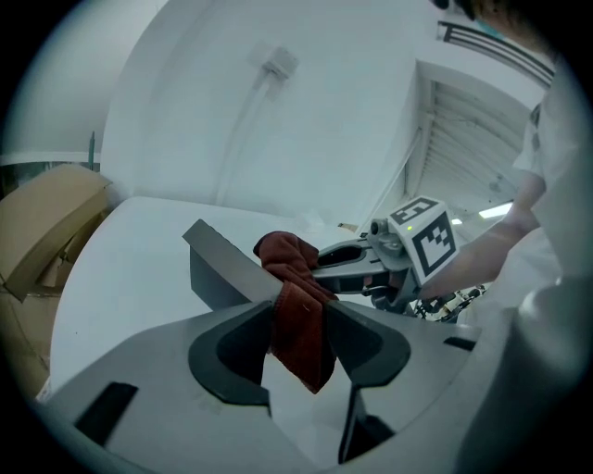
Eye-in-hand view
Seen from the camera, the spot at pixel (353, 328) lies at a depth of 6 centimeters.
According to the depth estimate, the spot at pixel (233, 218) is 41 centimeters from the camera.
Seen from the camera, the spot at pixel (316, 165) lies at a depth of 63 centimeters.
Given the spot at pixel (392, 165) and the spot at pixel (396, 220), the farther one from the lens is the spot at pixel (392, 165).
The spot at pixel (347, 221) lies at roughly 142 centimeters from the camera.
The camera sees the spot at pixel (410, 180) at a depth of 328 centimeters.
